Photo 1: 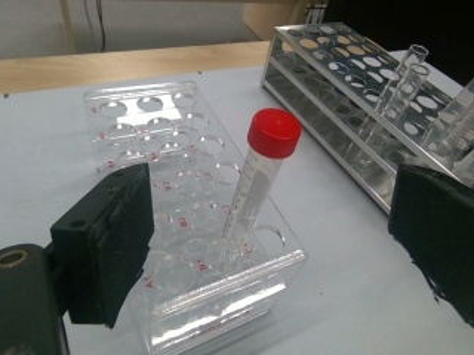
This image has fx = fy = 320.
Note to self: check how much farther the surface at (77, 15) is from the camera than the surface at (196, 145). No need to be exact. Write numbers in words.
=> one hundred fifty-two centimetres
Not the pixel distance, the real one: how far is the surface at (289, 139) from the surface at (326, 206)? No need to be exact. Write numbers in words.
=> seventeen centimetres
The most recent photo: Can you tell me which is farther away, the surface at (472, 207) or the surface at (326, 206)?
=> the surface at (326, 206)
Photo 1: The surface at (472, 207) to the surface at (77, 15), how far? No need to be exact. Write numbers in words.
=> two hundred nine centimetres
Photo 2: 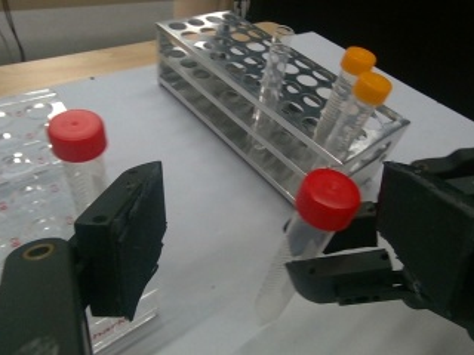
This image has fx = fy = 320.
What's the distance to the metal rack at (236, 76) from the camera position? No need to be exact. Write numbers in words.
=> twenty-eight centimetres
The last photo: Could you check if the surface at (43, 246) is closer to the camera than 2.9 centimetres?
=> no
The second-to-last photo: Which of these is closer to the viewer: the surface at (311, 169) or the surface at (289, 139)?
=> the surface at (289, 139)
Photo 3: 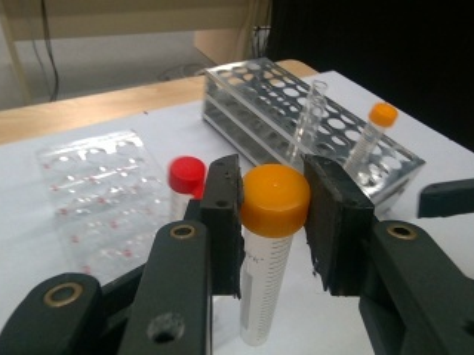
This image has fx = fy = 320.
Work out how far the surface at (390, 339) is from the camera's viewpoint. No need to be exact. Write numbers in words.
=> seven centimetres
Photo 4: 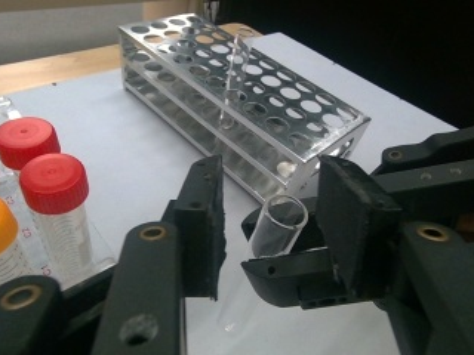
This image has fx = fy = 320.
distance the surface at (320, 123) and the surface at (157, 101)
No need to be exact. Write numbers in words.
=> eighteen centimetres
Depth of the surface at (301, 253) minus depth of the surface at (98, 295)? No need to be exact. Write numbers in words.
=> four centimetres
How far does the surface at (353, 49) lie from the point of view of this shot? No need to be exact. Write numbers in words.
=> one hundred nine centimetres
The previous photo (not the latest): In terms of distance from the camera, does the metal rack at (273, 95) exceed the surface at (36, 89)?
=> no
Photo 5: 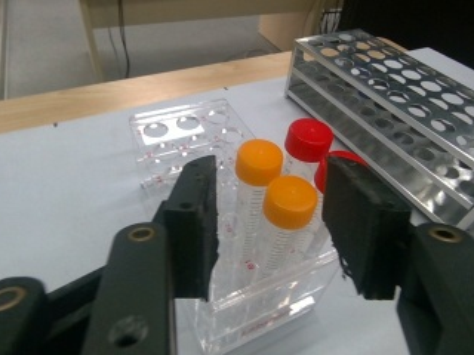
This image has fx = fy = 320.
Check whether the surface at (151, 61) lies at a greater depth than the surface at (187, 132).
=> yes
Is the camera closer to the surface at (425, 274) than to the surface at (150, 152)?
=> yes
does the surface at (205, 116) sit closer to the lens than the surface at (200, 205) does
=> no
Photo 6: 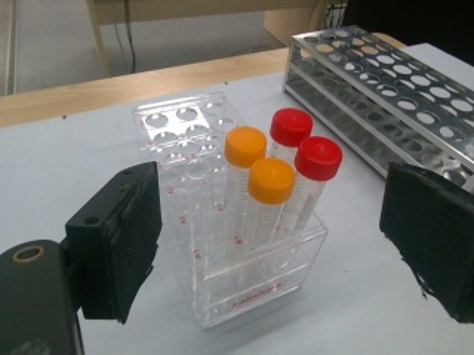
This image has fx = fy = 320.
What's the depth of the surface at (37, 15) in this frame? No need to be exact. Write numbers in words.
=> two hundred twenty-eight centimetres
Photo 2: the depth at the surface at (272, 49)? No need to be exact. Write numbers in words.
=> twenty-four centimetres
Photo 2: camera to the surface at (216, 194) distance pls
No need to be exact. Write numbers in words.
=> twenty-eight centimetres
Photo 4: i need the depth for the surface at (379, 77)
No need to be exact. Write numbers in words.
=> one hundred six centimetres
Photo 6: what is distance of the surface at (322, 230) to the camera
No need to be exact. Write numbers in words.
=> eighteen centimetres
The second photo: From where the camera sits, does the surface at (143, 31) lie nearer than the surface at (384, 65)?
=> no
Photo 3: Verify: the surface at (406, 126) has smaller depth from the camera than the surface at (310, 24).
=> yes
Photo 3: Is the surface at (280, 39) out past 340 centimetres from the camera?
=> no
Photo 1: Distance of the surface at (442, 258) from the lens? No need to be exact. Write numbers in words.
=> eight centimetres
